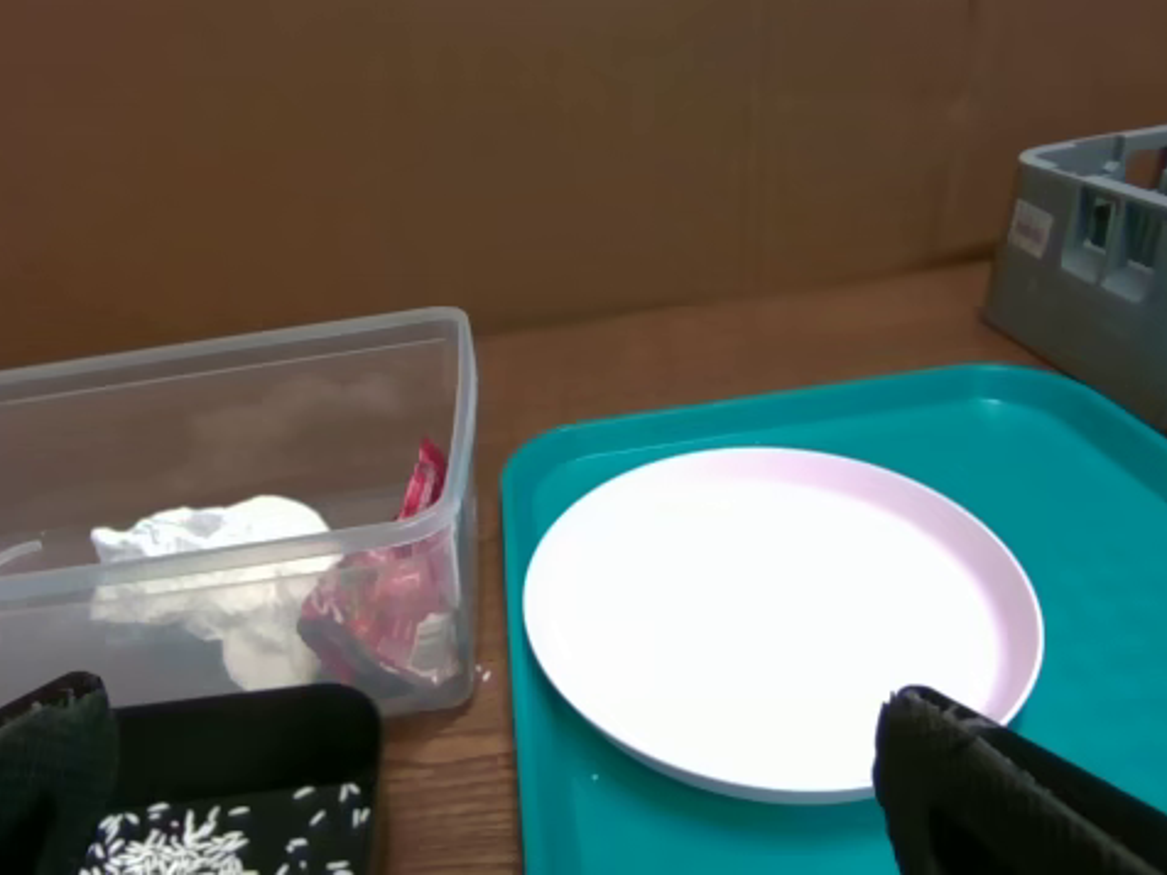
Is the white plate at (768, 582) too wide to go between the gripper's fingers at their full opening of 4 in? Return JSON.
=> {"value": true}
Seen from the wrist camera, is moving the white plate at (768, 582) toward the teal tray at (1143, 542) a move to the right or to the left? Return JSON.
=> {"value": "right"}
